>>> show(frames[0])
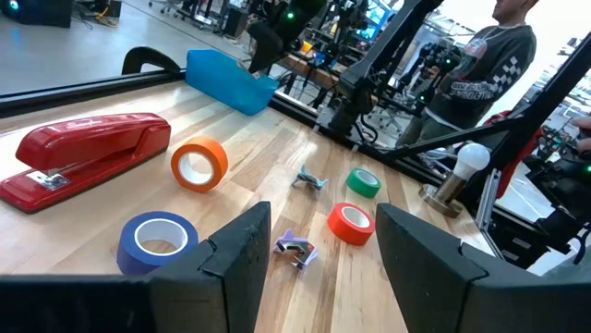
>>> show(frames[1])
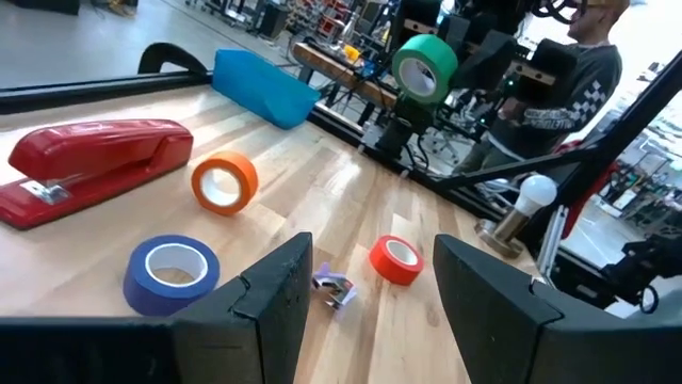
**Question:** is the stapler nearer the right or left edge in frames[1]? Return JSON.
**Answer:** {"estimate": "left"}

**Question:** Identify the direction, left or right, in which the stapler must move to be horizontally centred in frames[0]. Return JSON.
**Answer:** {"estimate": "right"}

